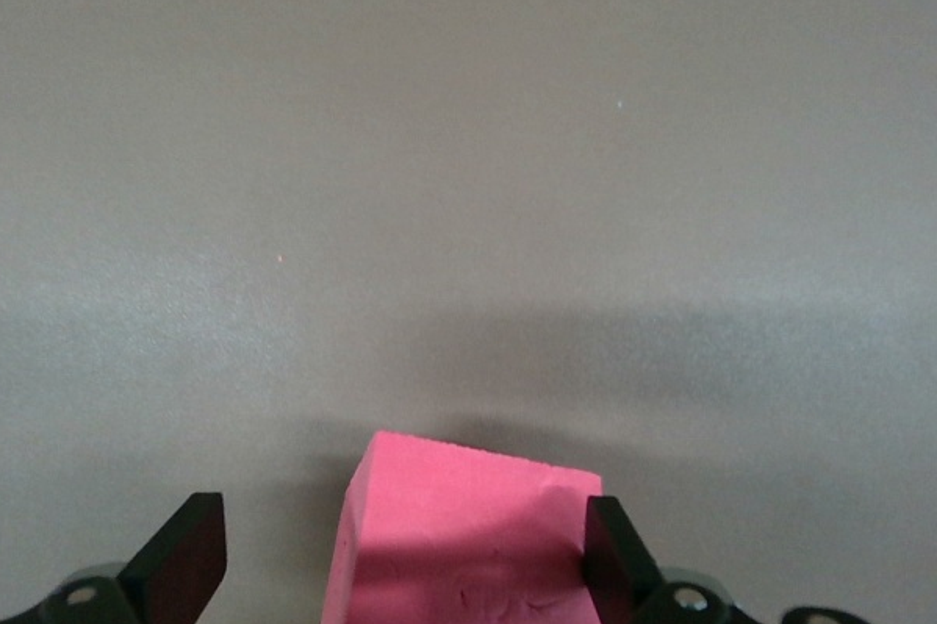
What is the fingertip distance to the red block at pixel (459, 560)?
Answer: about 0.025 meters
